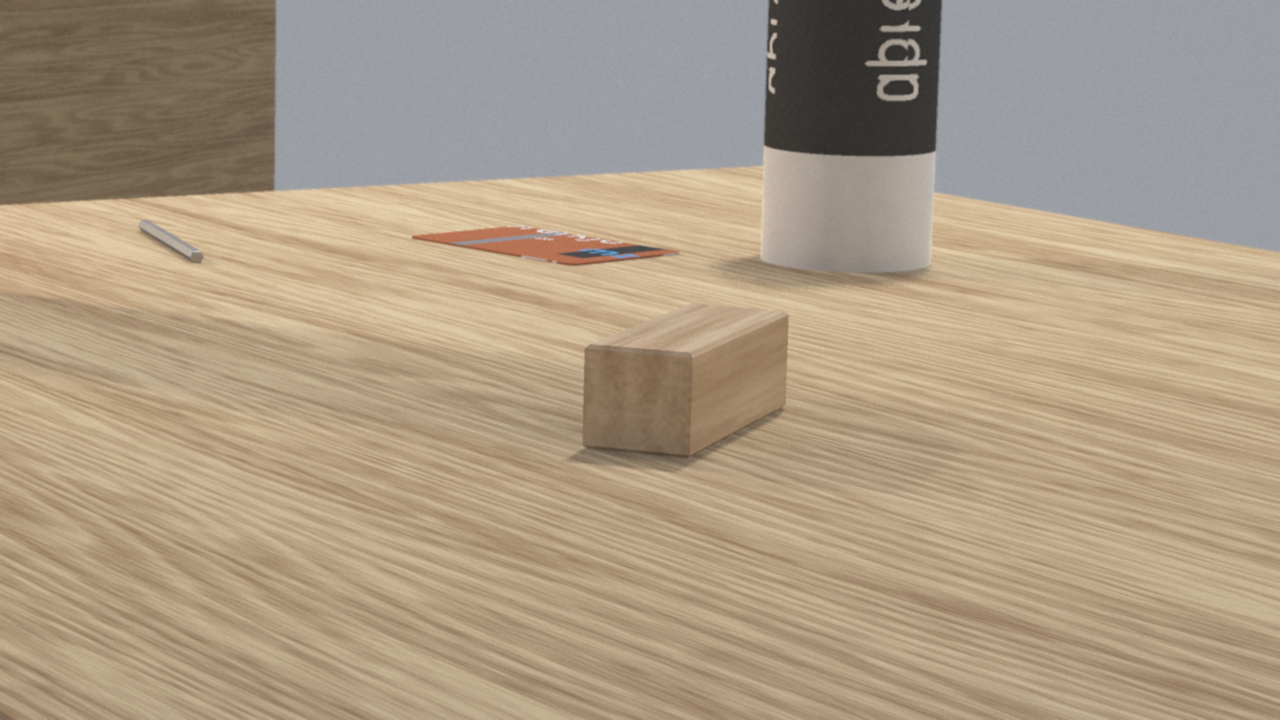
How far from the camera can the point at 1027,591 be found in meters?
0.698

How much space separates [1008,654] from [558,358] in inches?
13.36

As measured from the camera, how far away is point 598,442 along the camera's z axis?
2.735 feet

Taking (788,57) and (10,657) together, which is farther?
(788,57)

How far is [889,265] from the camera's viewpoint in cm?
116.0

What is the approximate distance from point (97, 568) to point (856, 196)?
50.3cm

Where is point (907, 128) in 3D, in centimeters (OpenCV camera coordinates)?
(9.2, -7.9, 115.5)

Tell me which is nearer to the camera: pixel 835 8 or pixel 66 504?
pixel 66 504

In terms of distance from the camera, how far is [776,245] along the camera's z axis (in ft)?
3.838

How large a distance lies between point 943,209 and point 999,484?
1.785 feet

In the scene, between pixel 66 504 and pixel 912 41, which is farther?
pixel 912 41

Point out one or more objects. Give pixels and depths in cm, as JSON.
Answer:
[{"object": "card", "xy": [546, 245], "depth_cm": 119.9}]

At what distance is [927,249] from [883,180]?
35 mm

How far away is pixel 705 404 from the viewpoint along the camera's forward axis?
0.834 metres

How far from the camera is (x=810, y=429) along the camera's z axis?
86.9 cm

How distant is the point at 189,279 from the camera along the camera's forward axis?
1.100 m

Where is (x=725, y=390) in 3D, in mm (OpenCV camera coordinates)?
(21, 8, 848)

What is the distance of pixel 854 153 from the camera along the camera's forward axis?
1.151m
